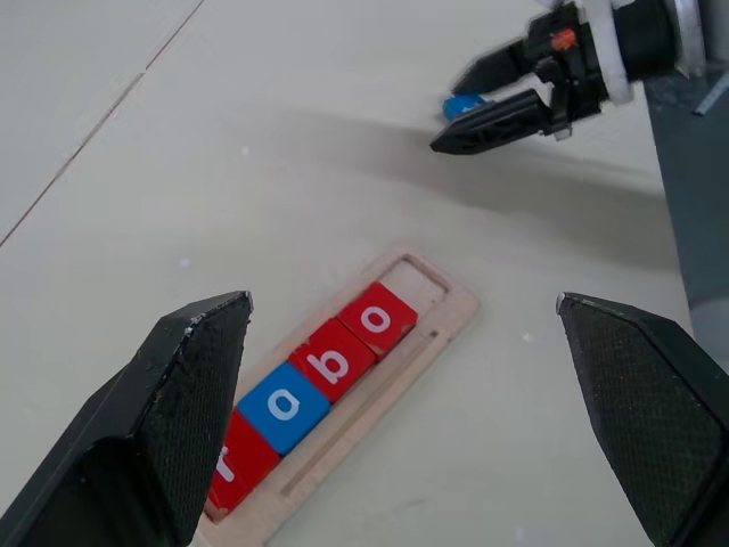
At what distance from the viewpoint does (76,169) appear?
10.24 inches

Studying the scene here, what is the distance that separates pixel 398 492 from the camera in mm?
187

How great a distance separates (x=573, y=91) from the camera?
0.782 ft

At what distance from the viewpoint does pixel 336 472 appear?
0.190m

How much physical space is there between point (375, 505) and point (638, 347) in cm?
14.5

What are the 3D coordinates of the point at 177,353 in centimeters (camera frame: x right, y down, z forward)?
(-2.9, 1.2, 6.9)

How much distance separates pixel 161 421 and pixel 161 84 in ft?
0.995

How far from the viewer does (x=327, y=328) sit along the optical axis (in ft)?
0.710

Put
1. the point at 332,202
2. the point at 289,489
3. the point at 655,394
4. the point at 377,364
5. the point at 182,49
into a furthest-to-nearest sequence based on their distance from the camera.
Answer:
the point at 182,49
the point at 332,202
the point at 377,364
the point at 289,489
the point at 655,394

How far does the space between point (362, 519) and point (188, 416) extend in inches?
5.40

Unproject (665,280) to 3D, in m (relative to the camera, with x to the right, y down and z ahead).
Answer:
(0.175, 0.003, 0.259)

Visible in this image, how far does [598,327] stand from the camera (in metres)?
0.085

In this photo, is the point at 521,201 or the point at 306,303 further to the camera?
the point at 521,201

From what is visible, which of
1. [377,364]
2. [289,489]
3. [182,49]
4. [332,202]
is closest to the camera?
[289,489]

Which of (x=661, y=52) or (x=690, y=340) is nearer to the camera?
(x=690, y=340)

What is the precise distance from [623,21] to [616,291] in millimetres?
140

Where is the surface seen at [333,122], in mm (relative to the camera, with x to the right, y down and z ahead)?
(-21, -103, 300)

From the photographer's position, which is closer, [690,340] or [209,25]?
[690,340]

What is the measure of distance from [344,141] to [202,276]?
0.128 m

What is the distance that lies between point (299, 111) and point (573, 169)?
18.9cm

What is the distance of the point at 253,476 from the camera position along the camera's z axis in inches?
7.09

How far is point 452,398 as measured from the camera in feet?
0.694

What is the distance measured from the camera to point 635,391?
0.073 m
